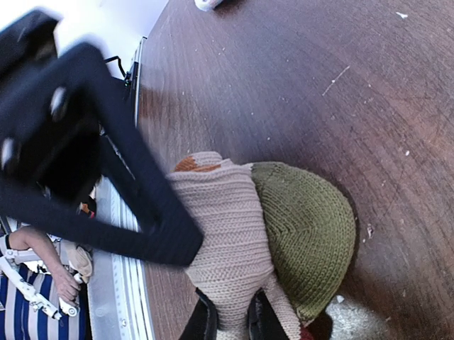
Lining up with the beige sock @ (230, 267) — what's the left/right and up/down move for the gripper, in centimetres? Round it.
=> 0 centimeters to the left and 3 centimeters up
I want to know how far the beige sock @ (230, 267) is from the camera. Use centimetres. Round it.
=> 8 centimeters
